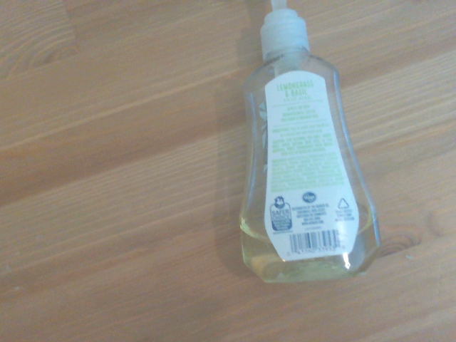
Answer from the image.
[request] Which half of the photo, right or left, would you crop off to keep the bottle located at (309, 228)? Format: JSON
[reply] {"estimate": "left"}
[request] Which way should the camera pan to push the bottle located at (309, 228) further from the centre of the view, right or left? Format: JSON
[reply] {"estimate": "left"}
